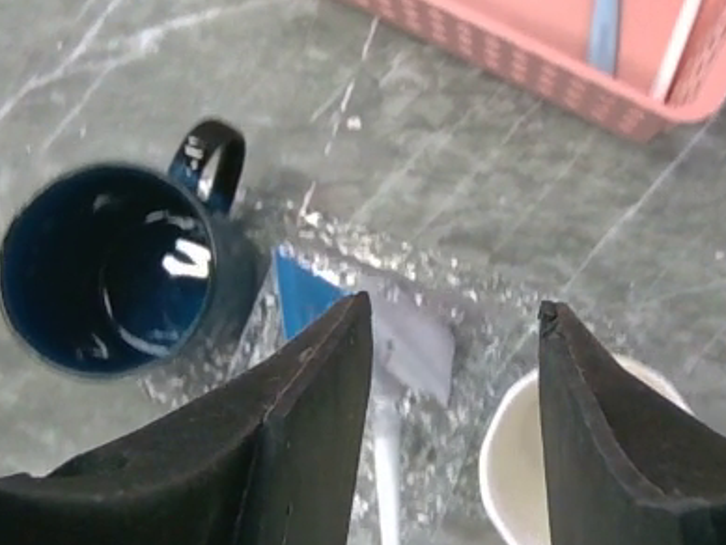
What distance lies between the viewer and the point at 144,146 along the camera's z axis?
441mm

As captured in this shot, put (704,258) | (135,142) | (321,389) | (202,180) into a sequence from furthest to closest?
1. (135,142)
2. (704,258)
3. (202,180)
4. (321,389)

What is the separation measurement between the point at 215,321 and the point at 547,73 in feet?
0.610

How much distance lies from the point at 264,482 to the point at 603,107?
12.78 inches

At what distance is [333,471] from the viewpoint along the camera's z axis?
113 millimetres

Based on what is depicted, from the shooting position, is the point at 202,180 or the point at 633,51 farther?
the point at 633,51

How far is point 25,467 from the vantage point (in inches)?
17.12

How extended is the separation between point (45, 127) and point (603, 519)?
0.441m

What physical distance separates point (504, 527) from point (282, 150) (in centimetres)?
22.9

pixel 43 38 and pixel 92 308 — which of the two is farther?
pixel 43 38

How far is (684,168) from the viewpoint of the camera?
40.4cm

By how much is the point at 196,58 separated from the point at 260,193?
82mm

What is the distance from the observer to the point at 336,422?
11.7 cm

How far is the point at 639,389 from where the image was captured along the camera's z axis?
0.097 meters

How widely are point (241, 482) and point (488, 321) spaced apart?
34.2cm

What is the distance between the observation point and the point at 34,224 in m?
0.358

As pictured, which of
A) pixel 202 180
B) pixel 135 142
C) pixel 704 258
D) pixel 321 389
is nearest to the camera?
pixel 321 389

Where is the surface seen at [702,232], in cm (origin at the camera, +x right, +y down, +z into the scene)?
(17.6, -2.0, 40.0)

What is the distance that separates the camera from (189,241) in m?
0.420

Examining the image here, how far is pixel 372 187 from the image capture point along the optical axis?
0.424 m

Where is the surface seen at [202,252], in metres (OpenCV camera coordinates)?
(-0.078, -0.010, 0.420)

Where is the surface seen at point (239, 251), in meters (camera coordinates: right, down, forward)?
(-0.055, -0.010, 0.381)

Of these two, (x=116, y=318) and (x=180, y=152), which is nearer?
(x=180, y=152)
